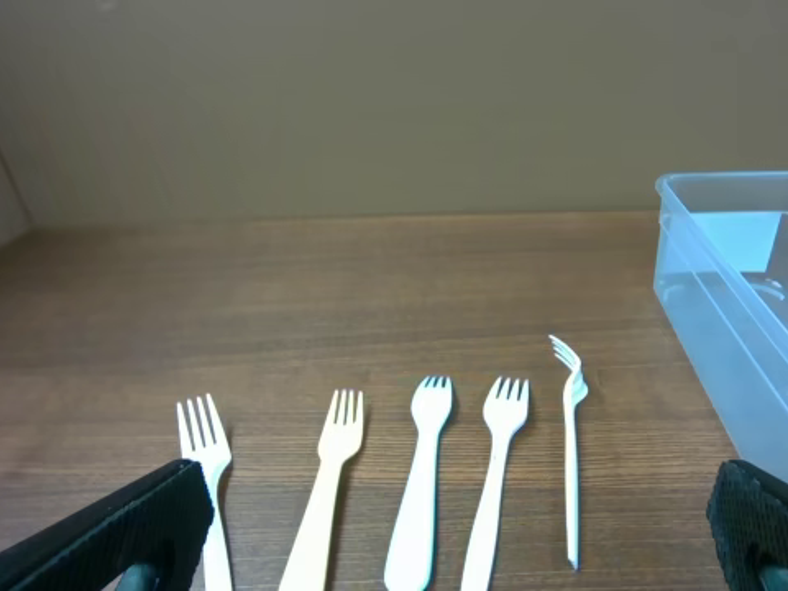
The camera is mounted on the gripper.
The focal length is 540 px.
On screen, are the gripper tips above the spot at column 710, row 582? Yes.
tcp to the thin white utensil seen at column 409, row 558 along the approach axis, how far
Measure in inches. 4.2 in.
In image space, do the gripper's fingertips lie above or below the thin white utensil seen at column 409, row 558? Above.
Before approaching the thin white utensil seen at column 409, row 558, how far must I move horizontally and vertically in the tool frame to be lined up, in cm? 2.6 cm to the left and 15.7 cm down.
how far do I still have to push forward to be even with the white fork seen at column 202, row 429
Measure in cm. 20.0 cm.
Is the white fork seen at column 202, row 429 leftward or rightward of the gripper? Left.
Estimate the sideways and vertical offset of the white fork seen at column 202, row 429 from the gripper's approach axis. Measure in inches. 6.7 in to the left and 6.2 in down.
